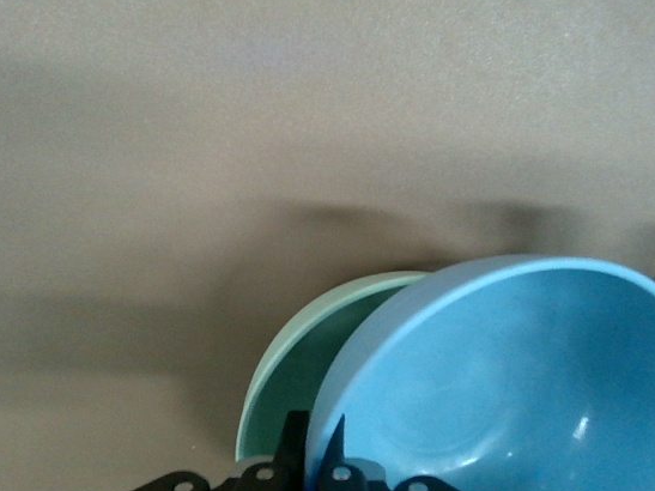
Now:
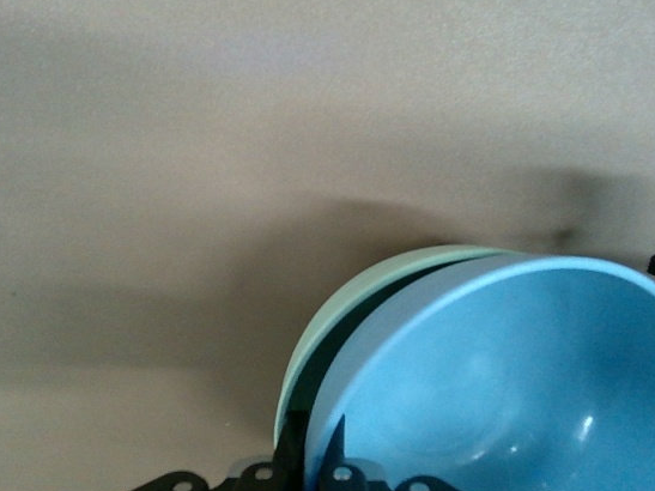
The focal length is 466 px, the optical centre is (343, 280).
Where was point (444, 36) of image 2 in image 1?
[394, 80]
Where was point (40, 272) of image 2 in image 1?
[15, 284]
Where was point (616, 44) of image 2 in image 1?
[542, 92]
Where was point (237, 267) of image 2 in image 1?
[205, 282]
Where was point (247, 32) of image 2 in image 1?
[218, 71]
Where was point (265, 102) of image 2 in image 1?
[234, 132]
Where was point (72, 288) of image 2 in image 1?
[46, 299]
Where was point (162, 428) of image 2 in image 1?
[128, 438]
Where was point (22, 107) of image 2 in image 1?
[8, 130]
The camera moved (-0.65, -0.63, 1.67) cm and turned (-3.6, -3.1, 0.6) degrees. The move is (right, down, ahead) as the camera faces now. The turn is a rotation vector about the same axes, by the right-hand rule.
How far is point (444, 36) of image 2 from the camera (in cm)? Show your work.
Same point in image 1: (394, 80)
Lens distortion: small
Corrected for the turn = (394, 80) rotated by (3.6, 3.1, -0.6) degrees = (419, 42)
Shift in x = 419 - 444 = -25 px
Pixels from centre = 419 - 343 = 76 px
Depth = (focal length * move right - pixels from centre * move ahead) / shift = (466 * (-0.65) - 76 * 1.67) / (-25) = (-302.9 - 126.92) / (-25) = -429.82 / (-25) = 17.2 cm
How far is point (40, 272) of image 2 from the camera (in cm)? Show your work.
Same point in image 1: (15, 284)
Lens distortion: small
Corrected for the turn = (15, 284) rotated by (3.6, 3.1, -0.6) degrees = (51, 258)
Shift in y = 258 - 272 = -14 px
Pixels from centre = 258 - 280 = -22 px
Depth = (focal length * move down - pixels from centre * move ahead) / shift = (466 * (-0.63) - (-22) * 1.67) / (-14) = (-293.58 - (-36.74)) / (-14) = -256.84 / (-14) = 18.3 cm
